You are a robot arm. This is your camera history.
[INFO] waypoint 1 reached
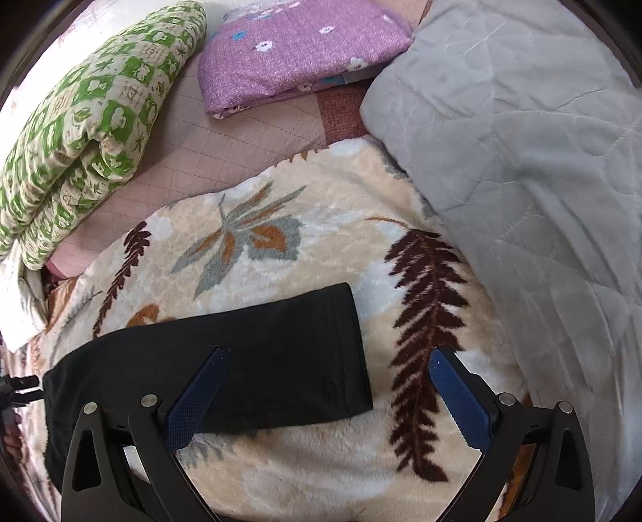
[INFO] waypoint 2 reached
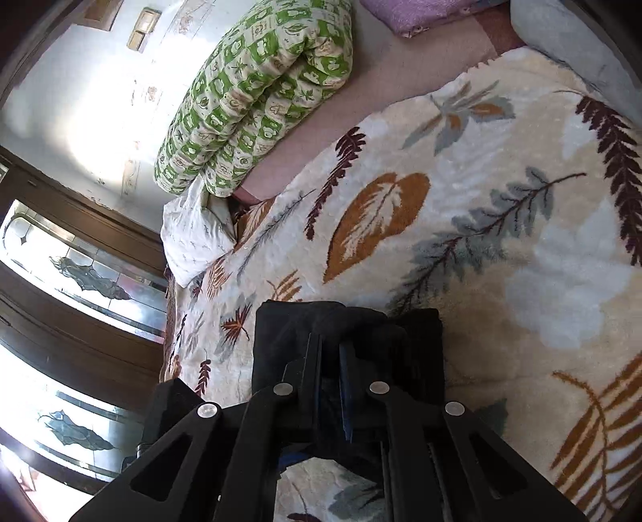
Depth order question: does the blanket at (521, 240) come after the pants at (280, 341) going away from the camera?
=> no
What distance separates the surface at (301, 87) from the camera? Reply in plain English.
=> It's roughly 0.287m from the lens.
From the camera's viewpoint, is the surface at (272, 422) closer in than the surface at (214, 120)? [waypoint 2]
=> yes
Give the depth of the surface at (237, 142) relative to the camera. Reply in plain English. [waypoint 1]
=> About 0.272m from the camera.
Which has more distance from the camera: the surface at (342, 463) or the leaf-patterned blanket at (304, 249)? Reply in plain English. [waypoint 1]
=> The farther one is the leaf-patterned blanket at (304, 249).
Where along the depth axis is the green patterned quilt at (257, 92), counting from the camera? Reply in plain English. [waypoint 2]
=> Close to 0.268m.
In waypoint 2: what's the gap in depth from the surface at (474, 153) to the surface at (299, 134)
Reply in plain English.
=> It's 0.221m deeper.
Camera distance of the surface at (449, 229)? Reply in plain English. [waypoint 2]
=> Roughly 0.195m.
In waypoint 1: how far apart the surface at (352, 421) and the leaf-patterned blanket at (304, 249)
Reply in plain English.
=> Around 0.149m, point to point.
